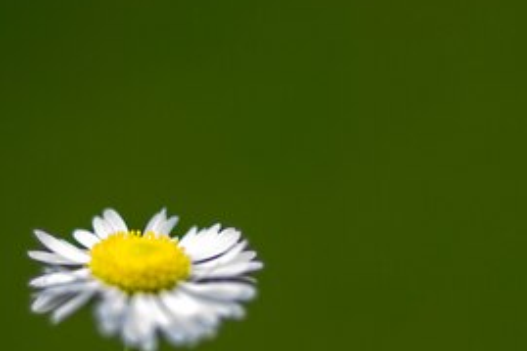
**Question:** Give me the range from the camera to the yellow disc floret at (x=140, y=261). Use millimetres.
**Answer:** about 161 mm

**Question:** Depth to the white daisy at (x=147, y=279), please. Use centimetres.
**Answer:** about 16.0 cm

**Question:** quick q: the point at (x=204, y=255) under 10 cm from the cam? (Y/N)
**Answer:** N

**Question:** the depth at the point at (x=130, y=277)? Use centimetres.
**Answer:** about 16.0 cm

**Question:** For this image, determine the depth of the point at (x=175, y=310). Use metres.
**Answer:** about 0.156 m

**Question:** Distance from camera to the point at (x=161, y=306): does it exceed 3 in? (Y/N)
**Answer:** Y

